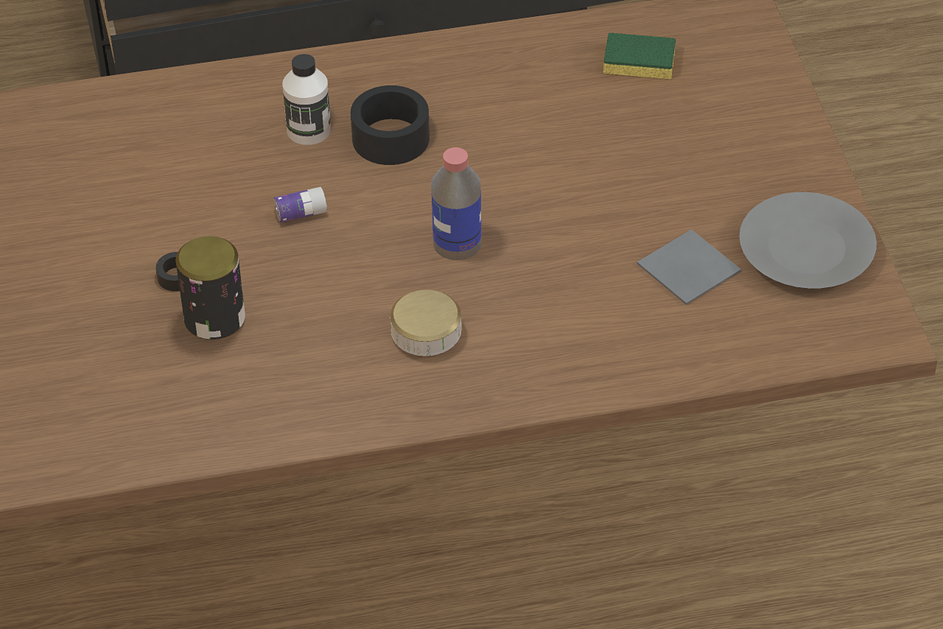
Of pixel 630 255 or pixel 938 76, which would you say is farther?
pixel 938 76

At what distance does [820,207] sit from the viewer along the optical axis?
303.6 cm

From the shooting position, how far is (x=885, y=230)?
3903mm

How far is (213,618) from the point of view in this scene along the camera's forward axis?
3387 millimetres

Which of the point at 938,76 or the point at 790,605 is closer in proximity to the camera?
the point at 790,605

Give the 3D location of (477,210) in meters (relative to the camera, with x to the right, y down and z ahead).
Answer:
(0.008, -0.128, 2.953)

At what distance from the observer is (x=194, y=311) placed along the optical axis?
9.424 ft

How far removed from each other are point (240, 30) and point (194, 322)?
1.013 meters

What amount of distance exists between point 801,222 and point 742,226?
0.080 m

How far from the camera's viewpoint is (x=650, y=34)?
328.7 cm

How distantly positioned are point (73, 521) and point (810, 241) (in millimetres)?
1187

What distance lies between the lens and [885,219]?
392.0cm

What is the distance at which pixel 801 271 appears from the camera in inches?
116.93

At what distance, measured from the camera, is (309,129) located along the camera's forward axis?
312.3 cm

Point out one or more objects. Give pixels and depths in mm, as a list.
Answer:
- sponge (639, 55): 3220 mm
- plate (807, 240): 3007 mm

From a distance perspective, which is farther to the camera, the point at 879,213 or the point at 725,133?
the point at 879,213

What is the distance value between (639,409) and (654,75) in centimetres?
58.4

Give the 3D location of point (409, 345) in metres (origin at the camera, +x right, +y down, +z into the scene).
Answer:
(-0.074, 0.036, 2.871)
